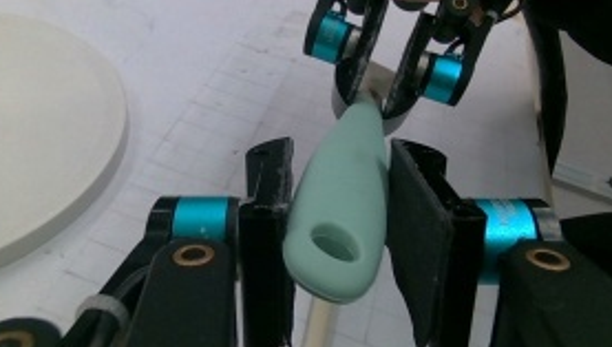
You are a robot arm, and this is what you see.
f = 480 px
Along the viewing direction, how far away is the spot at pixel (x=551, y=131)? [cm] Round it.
38 centimeters
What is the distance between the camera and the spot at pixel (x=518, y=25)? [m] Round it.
0.48 meters
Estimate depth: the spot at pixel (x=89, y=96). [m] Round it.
0.28 meters
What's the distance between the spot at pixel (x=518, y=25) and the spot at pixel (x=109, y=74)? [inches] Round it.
16 inches
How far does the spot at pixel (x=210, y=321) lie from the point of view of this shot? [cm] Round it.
6 centimeters
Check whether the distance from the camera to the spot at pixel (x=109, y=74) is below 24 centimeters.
no
